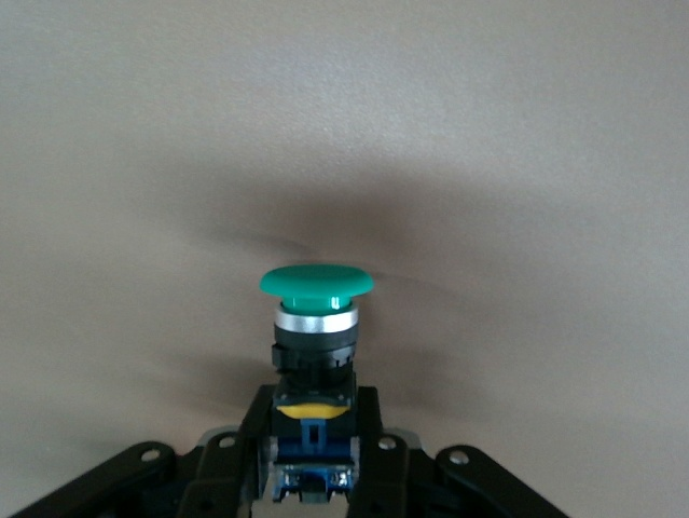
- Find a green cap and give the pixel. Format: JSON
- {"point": [315, 283]}
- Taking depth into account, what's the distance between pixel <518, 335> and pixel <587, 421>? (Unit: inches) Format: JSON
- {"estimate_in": 2.0}
